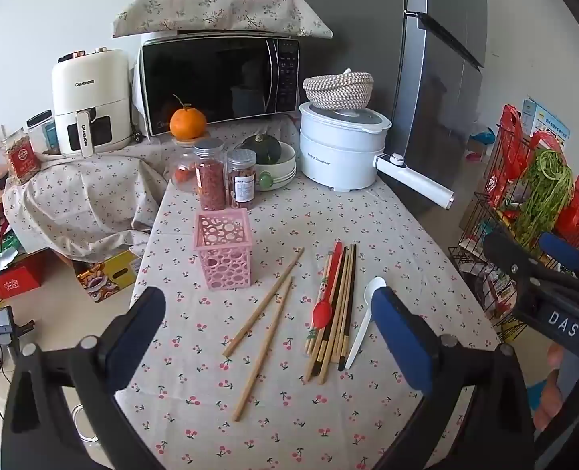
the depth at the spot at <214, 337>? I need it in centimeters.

30.2 cm.

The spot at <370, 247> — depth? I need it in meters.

0.462 m.

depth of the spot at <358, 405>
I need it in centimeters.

24.2 cm.

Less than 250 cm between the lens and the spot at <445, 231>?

Yes.

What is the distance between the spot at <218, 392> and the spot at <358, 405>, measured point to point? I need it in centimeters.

17.0 cm.

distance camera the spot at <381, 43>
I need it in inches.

20.5 in.

